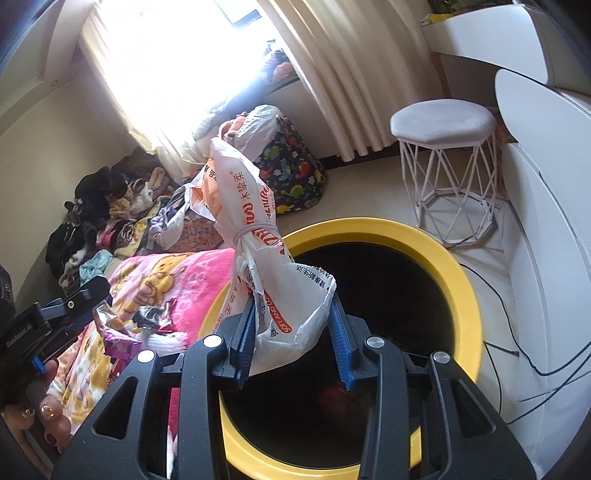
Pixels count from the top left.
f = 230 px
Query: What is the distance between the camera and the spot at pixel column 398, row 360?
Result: The depth is 6.6 centimetres.
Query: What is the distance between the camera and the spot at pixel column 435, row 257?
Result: The depth is 16.9 centimetres.
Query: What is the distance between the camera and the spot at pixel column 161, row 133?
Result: The depth is 139.5 centimetres.
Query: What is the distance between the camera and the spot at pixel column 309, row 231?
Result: The depth is 27.4 centimetres.
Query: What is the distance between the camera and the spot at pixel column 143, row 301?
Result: The depth is 41.1 centimetres.
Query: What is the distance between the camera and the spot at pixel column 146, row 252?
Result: The depth is 147.2 centimetres.
